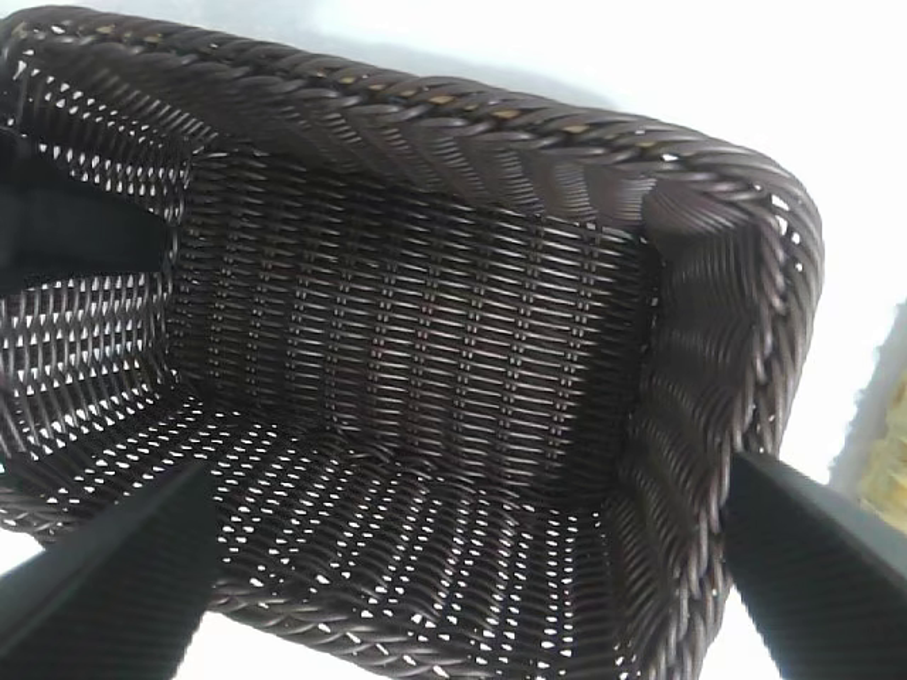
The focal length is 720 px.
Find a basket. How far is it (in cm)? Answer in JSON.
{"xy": [468, 332], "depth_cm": 31.2}
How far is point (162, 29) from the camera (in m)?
0.229
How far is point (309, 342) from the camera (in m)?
0.325
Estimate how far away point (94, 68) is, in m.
0.249
